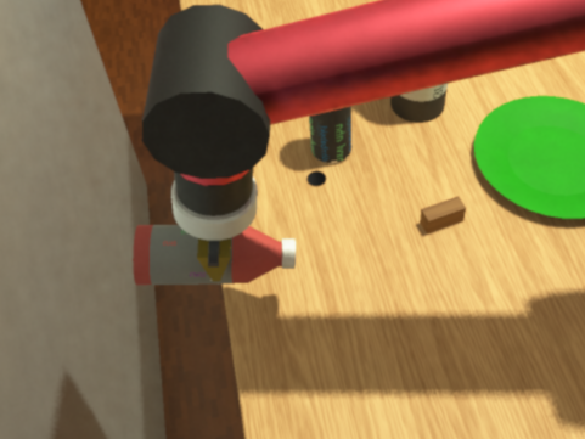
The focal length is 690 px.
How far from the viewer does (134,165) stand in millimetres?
1717

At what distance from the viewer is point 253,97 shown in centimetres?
49.7

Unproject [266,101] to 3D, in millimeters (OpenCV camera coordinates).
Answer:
(-18, -86, 503)

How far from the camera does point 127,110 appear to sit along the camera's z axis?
204.8 cm

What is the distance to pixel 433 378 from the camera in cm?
70.8

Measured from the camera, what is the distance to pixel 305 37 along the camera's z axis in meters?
0.488

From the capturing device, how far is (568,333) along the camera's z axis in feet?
2.377

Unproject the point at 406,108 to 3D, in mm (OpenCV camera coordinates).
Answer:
(153, -148, 914)

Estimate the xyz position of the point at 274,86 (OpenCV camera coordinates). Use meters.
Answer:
(-0.013, -0.095, 0.496)

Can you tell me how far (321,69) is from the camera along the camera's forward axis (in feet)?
1.592

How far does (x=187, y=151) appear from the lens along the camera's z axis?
523 millimetres

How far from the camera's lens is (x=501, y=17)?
17.75 inches
